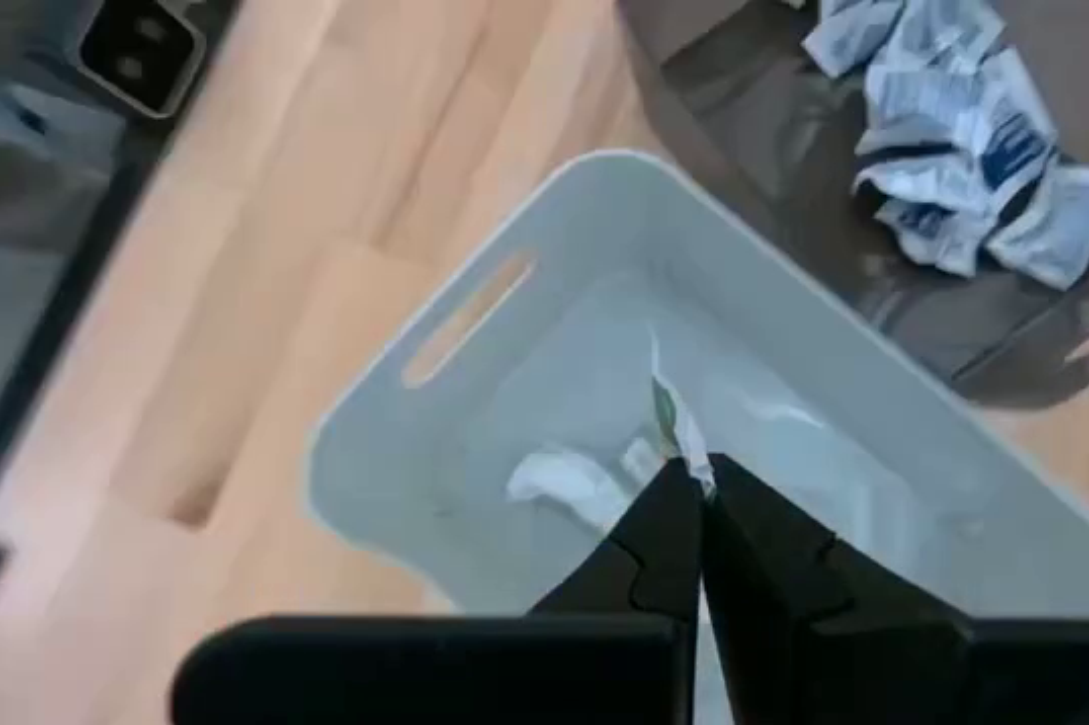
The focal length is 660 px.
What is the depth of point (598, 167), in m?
0.192
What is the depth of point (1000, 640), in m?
0.035
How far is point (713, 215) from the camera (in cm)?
18.4
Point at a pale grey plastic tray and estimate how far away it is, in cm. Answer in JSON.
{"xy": [814, 401], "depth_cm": 24.4}
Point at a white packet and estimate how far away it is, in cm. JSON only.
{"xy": [1043, 246], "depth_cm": 24.4}
